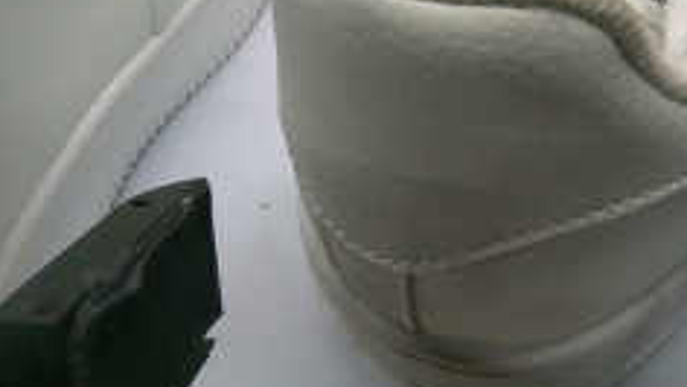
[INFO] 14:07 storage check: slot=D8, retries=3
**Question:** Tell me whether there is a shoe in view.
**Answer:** Yes, there is a shoe in view.

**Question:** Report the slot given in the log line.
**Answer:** D8

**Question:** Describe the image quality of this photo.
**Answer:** Soft and low resolution

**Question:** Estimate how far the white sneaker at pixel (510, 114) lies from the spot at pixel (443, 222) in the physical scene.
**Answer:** 19 millimetres

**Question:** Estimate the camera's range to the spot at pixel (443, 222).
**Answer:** 85 millimetres

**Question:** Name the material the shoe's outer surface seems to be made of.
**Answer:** Leather or imitation leather

